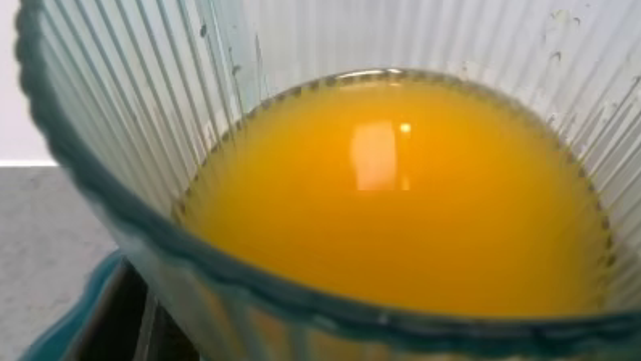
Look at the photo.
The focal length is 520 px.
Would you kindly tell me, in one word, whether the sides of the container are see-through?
Yes
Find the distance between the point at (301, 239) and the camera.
Around 0.112m.
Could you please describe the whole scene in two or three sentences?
A clear, ribbed container with a teal-tinted rim fills most of the view, and it holds an orange-yellow liquid with bright reflections on its surface. At the lower left there are dark and teal parts next to the container. Behind them are a speckled grey surface and a pale wall.
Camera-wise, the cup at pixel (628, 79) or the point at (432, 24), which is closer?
The cup at pixel (628, 79), it seems.
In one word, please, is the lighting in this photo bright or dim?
Bright
